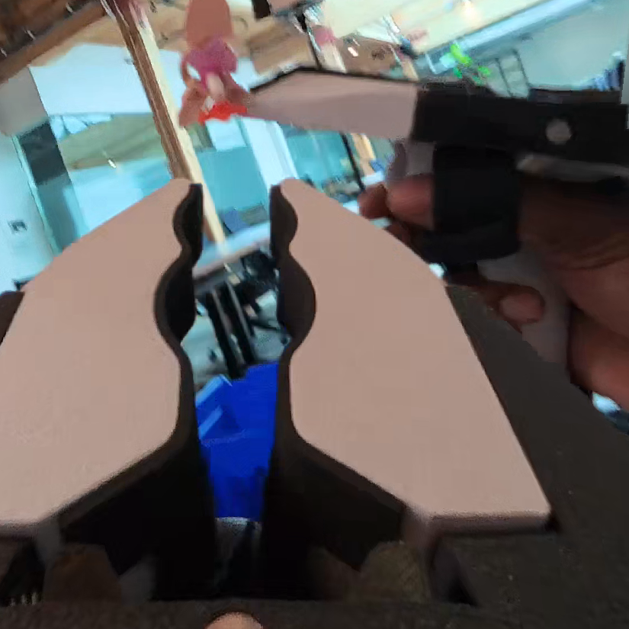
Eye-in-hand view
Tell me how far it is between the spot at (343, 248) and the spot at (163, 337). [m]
That's roughly 0.035 metres.
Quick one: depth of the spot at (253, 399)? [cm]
Depth: 66.3 centimetres.
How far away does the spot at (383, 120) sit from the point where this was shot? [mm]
About 174 millimetres from the camera.
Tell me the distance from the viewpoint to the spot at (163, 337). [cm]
Roughly 8.5 centimetres.
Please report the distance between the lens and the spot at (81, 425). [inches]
That's 2.9 inches.
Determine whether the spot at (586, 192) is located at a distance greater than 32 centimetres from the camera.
No
